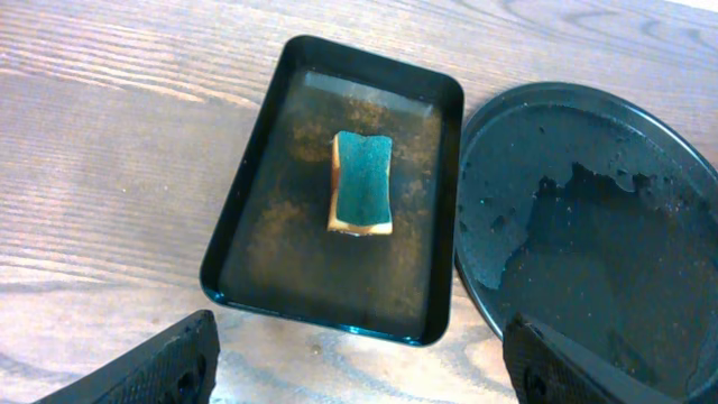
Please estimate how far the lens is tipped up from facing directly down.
about 26 degrees
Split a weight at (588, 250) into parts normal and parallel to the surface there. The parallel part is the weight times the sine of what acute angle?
about 0 degrees
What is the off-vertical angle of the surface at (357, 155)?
about 88 degrees
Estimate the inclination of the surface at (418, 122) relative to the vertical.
about 89 degrees
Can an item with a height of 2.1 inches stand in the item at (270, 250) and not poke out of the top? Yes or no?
no
